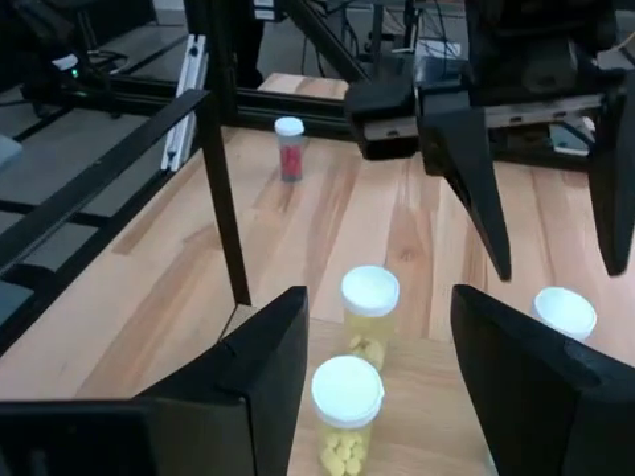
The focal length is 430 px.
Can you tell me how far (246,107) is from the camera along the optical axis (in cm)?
53.5

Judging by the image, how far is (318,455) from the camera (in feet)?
0.652

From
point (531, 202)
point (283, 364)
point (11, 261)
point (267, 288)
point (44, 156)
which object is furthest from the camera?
point (44, 156)

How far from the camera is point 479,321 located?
8.7cm

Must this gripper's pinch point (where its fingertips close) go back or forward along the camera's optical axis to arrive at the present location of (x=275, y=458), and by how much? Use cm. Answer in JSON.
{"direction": "back", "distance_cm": 3.4}

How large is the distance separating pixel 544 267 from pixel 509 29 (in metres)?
0.231

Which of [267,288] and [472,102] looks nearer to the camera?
[472,102]

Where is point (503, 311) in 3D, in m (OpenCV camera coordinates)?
(0.038, 0.015, 0.086)

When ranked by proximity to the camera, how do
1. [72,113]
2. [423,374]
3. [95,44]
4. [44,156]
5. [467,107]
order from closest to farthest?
[467,107] < [423,374] < [44,156] < [72,113] < [95,44]

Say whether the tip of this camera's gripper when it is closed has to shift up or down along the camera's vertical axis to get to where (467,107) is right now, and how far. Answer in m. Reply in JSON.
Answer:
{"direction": "up", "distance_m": 0.075}

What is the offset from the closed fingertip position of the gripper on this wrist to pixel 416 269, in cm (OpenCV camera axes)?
(6.3, 0.8, 24.2)

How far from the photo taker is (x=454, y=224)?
15.50 inches

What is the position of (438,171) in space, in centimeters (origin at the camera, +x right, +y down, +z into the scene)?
(6.4, -3.5, 22.2)

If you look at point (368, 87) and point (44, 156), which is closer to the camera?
point (368, 87)

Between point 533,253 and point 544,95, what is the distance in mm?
206

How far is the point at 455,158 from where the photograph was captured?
0.189 meters

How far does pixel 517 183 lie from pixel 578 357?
0.424m

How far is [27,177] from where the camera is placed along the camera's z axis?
1956mm

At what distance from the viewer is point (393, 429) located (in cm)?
20.6

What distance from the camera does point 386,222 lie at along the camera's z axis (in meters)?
0.397

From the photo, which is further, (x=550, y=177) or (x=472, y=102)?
(x=550, y=177)

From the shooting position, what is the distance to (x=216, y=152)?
0.654ft

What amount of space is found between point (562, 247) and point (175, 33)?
361.8cm

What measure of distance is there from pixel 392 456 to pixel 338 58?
15.51 inches

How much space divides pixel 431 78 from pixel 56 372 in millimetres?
286

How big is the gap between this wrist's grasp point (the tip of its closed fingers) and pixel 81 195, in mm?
91

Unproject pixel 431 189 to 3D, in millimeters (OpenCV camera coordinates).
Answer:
(118, -50, 438)
